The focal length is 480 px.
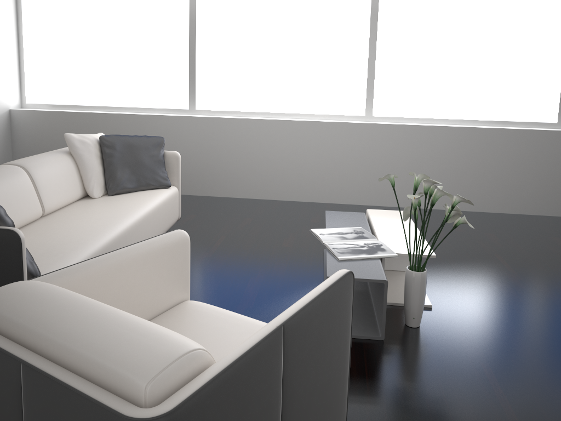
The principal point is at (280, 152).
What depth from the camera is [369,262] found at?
2.59m

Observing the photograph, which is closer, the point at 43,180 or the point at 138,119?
the point at 43,180

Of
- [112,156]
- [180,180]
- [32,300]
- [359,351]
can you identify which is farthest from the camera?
[180,180]

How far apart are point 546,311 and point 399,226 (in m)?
0.97

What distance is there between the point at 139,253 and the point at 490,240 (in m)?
3.25

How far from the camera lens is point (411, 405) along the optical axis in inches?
75.3

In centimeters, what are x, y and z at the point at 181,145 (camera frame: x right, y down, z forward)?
(-108, -8, 526)

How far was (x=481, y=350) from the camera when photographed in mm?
2338

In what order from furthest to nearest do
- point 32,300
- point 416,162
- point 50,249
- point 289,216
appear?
point 416,162 > point 289,216 > point 50,249 > point 32,300

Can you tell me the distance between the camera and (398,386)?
2.04 metres

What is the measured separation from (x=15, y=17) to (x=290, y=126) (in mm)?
3369

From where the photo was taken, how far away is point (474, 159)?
4.90 metres

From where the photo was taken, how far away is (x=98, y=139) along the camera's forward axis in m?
3.80

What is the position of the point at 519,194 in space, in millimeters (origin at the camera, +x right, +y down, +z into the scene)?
(2421, 423, 4895)

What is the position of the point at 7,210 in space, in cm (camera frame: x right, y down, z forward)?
(-153, 33, 271)

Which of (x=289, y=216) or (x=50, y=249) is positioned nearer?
(x=50, y=249)

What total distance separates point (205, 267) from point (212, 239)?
0.59 m

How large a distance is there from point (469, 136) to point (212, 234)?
2.75m

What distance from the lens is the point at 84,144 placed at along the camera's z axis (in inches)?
143

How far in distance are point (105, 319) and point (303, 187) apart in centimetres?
411

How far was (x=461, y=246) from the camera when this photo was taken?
386 cm

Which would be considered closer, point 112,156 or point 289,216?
point 112,156

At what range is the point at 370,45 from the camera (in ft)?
16.6
